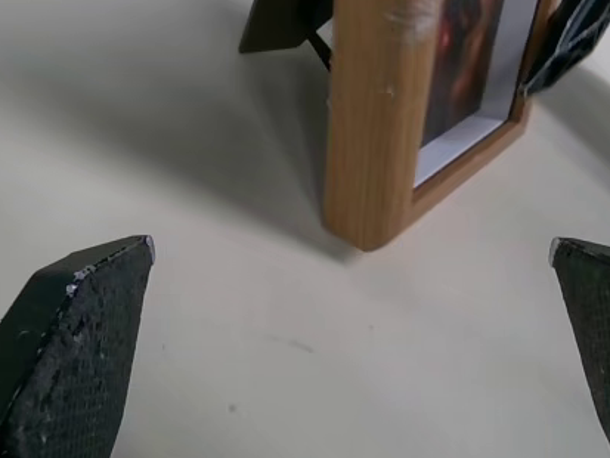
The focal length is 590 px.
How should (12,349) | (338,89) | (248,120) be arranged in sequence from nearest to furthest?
1. (12,349)
2. (338,89)
3. (248,120)

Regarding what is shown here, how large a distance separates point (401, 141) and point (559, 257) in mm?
81

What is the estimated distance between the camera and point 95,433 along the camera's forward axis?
0.248ft

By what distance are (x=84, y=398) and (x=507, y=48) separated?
218 mm

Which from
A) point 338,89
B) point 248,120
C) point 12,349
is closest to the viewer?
point 12,349

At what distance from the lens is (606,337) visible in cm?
8.6

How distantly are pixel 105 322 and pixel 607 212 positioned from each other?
0.259 meters

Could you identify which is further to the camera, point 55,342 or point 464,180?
point 464,180

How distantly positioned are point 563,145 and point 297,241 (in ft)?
0.546

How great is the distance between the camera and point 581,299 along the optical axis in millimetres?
94

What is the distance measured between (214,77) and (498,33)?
114 mm

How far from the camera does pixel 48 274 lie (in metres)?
0.074

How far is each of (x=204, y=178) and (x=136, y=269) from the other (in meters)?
0.114

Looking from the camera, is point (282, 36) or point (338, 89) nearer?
point (338, 89)

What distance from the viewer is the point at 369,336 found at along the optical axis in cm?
19.1

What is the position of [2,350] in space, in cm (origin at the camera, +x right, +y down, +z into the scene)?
(-3.3, 1.3, 6.3)

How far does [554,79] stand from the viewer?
0.250 metres

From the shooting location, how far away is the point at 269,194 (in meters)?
0.210

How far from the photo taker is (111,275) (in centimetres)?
8.2

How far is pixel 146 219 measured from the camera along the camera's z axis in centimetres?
18.7

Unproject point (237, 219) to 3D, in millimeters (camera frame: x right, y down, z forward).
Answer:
(-23, -3, 199)

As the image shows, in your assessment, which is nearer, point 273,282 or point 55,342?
point 55,342

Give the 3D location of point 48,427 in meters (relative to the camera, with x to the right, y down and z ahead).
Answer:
(-0.028, 0.022, 0.063)
